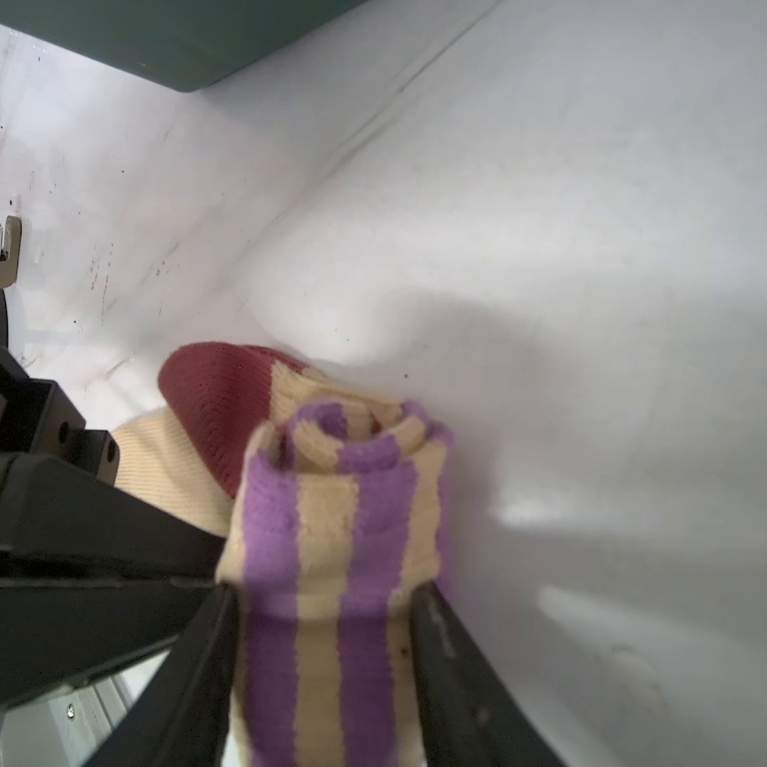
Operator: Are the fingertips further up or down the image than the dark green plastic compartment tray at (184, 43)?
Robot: down
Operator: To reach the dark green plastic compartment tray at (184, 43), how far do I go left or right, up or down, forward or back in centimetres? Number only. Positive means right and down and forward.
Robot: (-4.2, -11.2, 10.8)
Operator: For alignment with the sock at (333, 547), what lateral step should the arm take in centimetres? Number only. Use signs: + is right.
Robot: 0.3
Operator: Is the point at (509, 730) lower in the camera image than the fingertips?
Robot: yes
